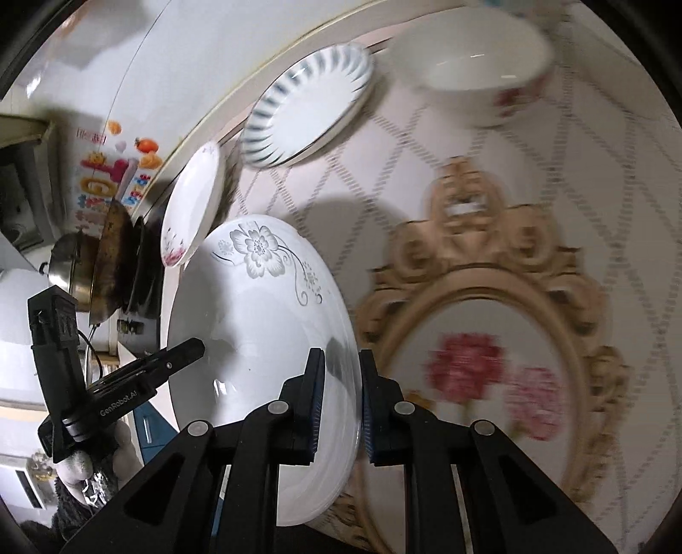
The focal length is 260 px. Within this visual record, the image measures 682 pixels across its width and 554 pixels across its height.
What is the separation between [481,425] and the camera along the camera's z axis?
2.56 inches

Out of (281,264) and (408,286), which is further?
(408,286)

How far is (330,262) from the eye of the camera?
211mm

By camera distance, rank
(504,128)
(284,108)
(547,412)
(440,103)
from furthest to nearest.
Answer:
(284,108), (440,103), (504,128), (547,412)

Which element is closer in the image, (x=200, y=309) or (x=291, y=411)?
(x=291, y=411)

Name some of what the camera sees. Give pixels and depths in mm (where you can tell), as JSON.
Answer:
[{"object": "pan", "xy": [107, 264]}, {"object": "pink-flower plate", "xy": [192, 208], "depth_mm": 395}]

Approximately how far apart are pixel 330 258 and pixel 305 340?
0.087 m

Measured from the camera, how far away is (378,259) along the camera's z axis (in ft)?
0.614

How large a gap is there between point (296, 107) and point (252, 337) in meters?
0.280

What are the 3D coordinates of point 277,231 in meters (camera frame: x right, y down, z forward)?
(-0.034, -0.031, 0.135)

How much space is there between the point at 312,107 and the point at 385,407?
0.310m

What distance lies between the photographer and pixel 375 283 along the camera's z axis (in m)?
0.186

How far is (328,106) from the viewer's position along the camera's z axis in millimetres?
239

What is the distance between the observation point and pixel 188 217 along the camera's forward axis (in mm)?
397

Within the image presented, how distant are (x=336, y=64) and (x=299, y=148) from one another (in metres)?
0.133

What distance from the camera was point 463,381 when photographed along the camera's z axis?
144 millimetres

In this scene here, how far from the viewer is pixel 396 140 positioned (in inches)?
7.45

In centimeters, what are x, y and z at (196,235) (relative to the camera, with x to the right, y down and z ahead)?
(-19.2, -7.3, 30.9)
